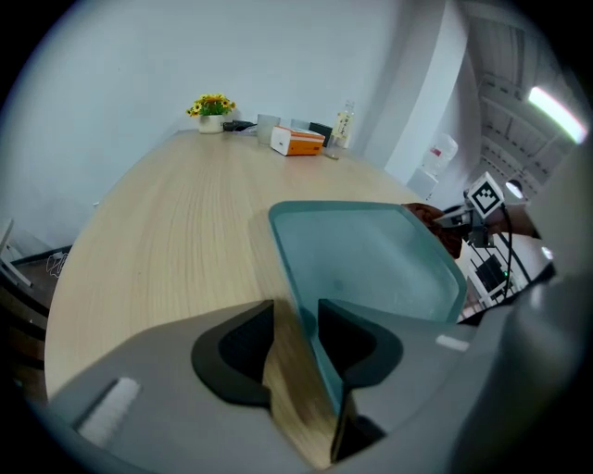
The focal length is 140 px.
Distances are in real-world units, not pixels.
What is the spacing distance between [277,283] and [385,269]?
0.471ft

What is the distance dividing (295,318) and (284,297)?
0.067 ft

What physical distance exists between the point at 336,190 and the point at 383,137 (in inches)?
41.37

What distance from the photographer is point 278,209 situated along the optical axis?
0.191 metres

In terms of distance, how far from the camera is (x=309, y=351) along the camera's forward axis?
3.56 inches

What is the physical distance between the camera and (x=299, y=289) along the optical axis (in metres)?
0.125

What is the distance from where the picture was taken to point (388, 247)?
19.8 cm

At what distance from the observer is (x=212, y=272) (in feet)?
0.381

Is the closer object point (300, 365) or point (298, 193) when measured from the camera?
point (300, 365)

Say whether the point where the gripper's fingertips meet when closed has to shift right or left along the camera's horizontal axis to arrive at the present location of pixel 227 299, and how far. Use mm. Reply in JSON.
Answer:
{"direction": "left", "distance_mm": 65}

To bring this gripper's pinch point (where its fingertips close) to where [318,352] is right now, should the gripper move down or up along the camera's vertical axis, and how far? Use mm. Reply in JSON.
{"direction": "down", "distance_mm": 46}

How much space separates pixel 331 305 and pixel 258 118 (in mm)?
536

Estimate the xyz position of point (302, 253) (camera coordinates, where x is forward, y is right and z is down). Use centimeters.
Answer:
(15.5, 0.7, 2.0)

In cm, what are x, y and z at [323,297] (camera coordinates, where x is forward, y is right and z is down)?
(12.6, 2.6, 6.0)

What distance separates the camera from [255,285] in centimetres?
11.9

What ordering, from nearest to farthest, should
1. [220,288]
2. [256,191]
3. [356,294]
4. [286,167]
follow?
[220,288], [356,294], [256,191], [286,167]

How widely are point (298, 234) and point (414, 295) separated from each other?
0.177 meters

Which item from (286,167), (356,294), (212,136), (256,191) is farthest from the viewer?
(212,136)

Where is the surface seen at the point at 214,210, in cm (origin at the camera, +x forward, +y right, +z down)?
(16.9, -10.9, -3.3)

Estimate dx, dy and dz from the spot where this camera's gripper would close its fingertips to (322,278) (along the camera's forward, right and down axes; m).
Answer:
(0.030, 0.020, -0.009)

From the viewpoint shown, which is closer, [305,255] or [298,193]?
[305,255]

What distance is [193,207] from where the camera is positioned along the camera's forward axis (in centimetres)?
16.4

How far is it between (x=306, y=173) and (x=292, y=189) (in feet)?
0.324

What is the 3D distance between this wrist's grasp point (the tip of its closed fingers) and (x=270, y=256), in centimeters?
5.7

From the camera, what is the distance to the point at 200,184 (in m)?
0.202

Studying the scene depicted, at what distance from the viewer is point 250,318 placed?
6.7 centimetres

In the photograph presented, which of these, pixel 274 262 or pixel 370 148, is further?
pixel 370 148
